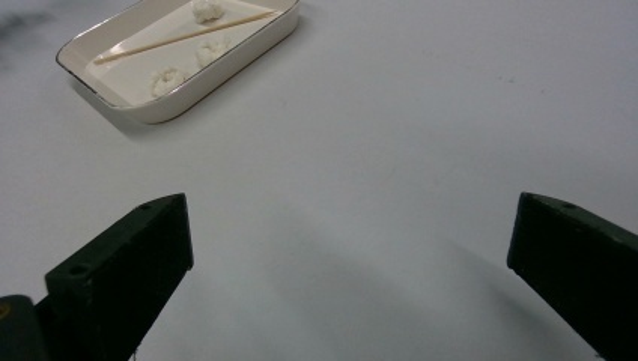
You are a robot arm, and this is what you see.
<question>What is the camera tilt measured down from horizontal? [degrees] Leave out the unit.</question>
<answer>50</answer>
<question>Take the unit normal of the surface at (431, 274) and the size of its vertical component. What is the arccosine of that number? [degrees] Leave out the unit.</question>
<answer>0</answer>
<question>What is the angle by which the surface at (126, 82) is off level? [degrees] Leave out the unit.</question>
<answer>1</answer>
